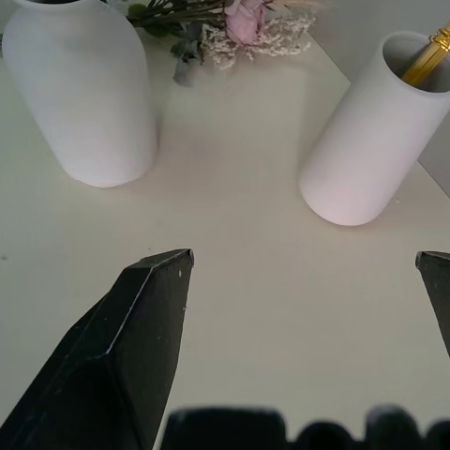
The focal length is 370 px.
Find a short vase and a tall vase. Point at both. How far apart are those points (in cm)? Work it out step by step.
Short vase: pixel (79, 89), depth ~ 20.1 cm
Tall vase: pixel (379, 131), depth ~ 22.5 cm
Difference across the image ~ 17.2 cm
Depth difference = 22.5 - 20.1 = 2.4 cm
Distance = sqrt(difference across the image**2 + depth difference**2) = sqrt(17.2**2 + 2.4**2) = 17.4 cm
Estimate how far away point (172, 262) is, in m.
0.09
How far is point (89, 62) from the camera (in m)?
0.19
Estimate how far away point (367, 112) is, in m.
0.22
